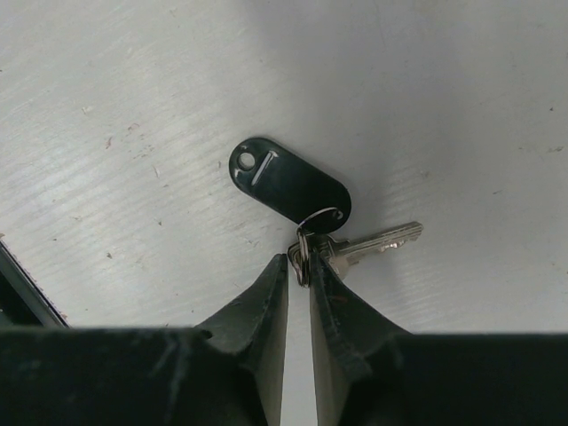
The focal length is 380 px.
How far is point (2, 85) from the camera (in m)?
0.136
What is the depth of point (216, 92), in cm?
13.2
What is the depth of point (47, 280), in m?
0.168
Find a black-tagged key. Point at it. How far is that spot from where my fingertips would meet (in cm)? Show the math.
Where the fingertips would meet: at (298, 262), depth ≈ 14.9 cm
Black-tagged key: at (283, 182), depth ≈ 14.0 cm
Forward = object depth - fingertip depth = 14.0 - 14.9 = -0.9 cm
Right of the fingertips ≈ -0.5 cm
Down from the fingertips ≈ -3.0 cm
Straight-line distance = sqrt(forward^2 + right^2 + down^2) = sqrt((-0.9)^2 + (-0.5)^2 + (-3.0)^2) = 3.2 cm
